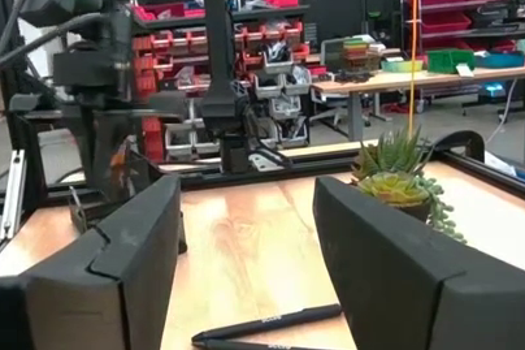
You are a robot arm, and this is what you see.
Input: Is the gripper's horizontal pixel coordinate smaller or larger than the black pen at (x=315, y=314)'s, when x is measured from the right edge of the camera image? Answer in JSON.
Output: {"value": "larger"}
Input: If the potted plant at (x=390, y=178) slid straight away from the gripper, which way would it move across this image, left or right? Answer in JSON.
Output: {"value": "right"}
